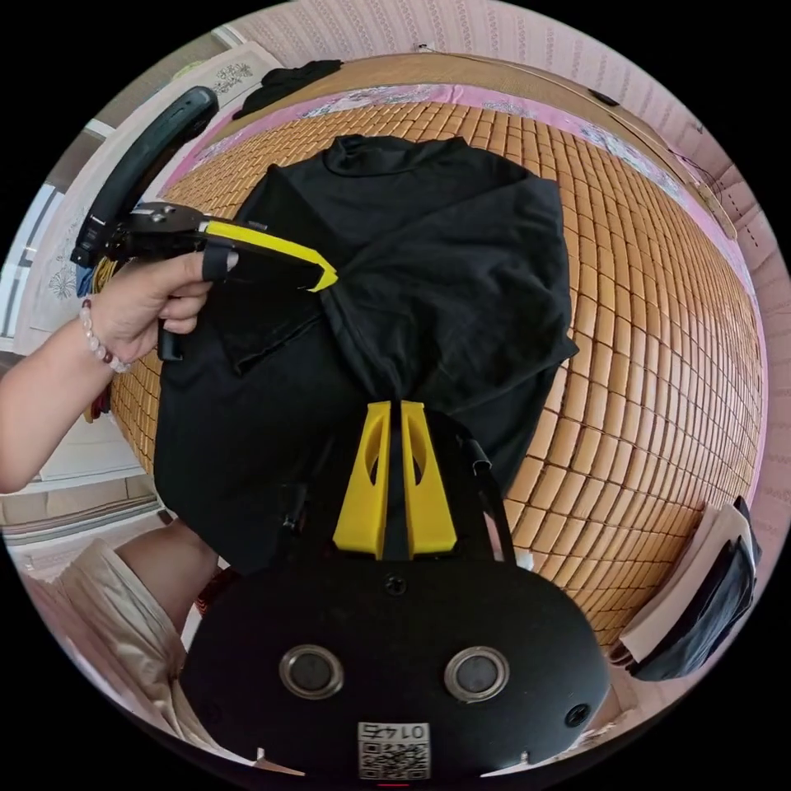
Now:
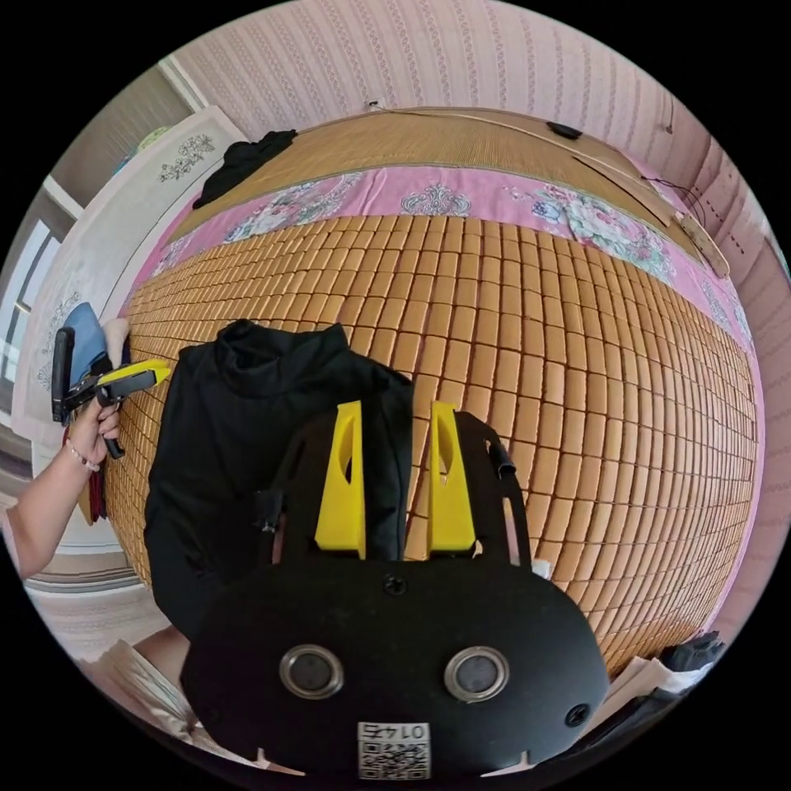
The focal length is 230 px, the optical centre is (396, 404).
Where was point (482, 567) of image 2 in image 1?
on the gripper
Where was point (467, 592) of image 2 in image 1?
on the gripper
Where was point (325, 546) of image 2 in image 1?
on the gripper
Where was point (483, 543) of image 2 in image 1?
on the gripper
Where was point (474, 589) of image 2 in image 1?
on the gripper
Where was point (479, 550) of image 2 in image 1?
on the gripper
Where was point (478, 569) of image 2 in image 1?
on the gripper
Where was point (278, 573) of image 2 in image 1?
on the gripper
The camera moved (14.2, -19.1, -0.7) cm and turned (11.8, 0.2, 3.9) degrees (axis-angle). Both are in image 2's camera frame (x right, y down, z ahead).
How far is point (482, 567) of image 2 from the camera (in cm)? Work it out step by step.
Match in image 1: it moves with the camera, so can't triangulate
Estimated depth ≈ 4.6 cm
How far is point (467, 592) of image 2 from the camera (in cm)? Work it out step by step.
Match in image 1: it moves with the camera, so can't triangulate
Estimated depth ≈ 4.2 cm
